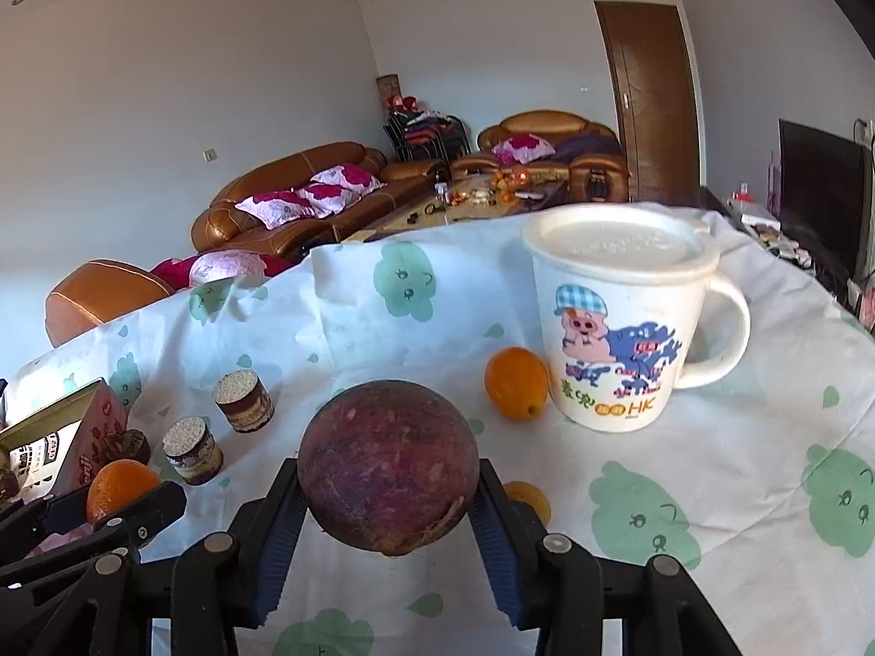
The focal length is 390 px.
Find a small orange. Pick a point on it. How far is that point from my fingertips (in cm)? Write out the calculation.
Where the fingertips would meet: at (387, 474), depth ≈ 12.9 cm
Small orange: at (514, 373), depth ≈ 19.4 cm
Ahead = object depth - fingertip depth = 19.4 - 12.9 = 6.5 cm
Right of the fingertips ≈ 6.6 cm
Down from the fingertips ≈ -3.4 cm
Total distance = sqrt(ahead^2 + right^2 + down^2) = sqrt(6.5^2 + 6.6^2 + (-3.4)^2) = 9.9 cm
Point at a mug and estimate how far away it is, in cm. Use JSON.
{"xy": [623, 279], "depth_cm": 12.1}
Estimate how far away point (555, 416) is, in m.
0.199
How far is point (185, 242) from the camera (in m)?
2.403
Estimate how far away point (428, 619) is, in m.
0.127
